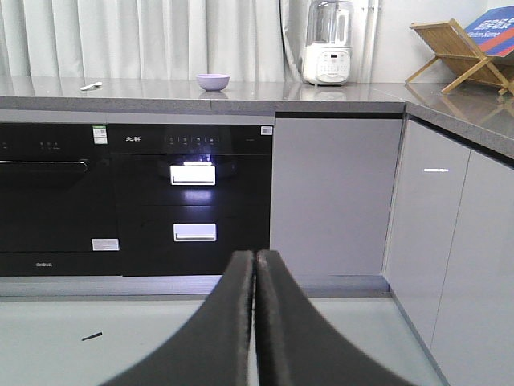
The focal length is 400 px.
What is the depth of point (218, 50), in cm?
194.6
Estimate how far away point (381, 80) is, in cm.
199.2
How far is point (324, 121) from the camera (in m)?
1.42
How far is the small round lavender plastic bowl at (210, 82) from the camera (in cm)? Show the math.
Actual size ≈ 11.3 cm
Edge pixels: (197, 82), (227, 82)
Size in pixels = 227 - 197 = 30 px
Depth = focal length × actual size / size in pixels = 400 × 11.3 / 30 = 150.7 cm
